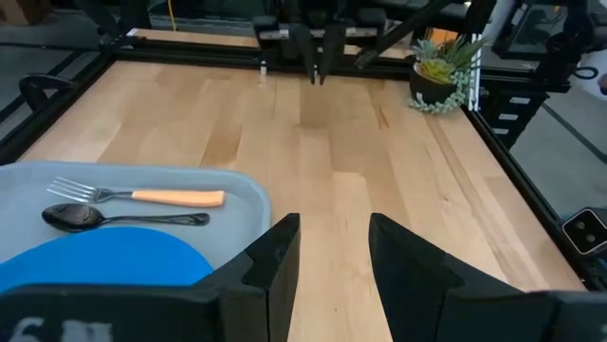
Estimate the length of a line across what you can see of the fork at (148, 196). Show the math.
Real size ~ 22.4 cm
Edge pixels: (48, 187), (222, 203)
Apparent size = sqrt((222 - 48)**2 + (203 - 187)**2) = 175 px
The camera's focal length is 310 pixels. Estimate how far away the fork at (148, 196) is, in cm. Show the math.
Distance from the camera = focal length * real size / apparent size = 310 * 22.4 / 175 = 39.7 cm
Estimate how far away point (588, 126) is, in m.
2.60
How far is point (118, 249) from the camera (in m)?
0.32
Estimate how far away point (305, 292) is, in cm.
32.1
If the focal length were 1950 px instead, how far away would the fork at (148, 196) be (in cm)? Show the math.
Distance from the camera = focal length * real size / apparent size = 1950 * 22.4 / 175 = 249.6 cm
